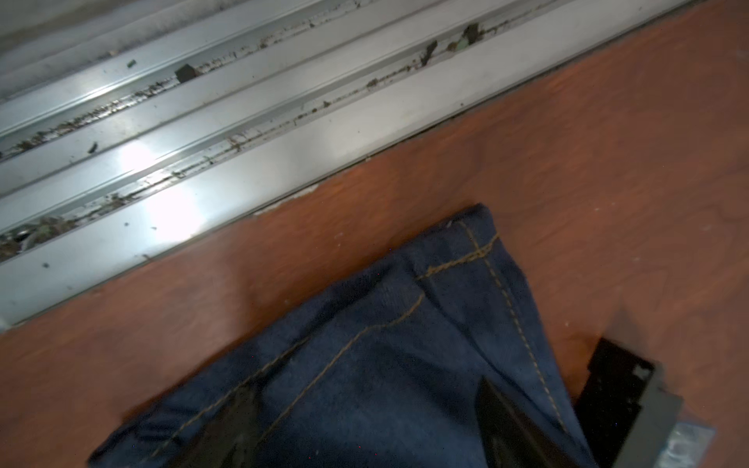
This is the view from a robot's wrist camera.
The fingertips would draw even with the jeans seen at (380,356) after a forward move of 12 mm.
